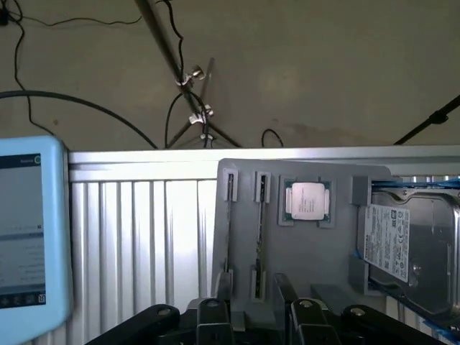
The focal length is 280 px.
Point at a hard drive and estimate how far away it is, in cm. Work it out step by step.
Position in the image: (407, 228)
Endpoints: (408, 189), (408, 307)
Apparent size = 307 - 189 = 118 px
Real size ≈ 9.9 cm
Distance from the camera = focal length · real size / apparent size = 280 · 9.9 / 118 = 23.5 cm
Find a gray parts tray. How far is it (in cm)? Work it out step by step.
Position in the image: (309, 251)
Endpoints: (214, 240), (355, 247)
Apparent size = √((355 - 214)² + (247 - 240)²) = 141 px
Real size ≈ 16.7 cm
Distance from the camera = focal length · real size / apparent size = 280 · 16.7 / 141 = 33.2 cm
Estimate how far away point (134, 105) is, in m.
1.206
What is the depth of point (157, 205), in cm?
34.3
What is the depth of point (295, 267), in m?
0.331
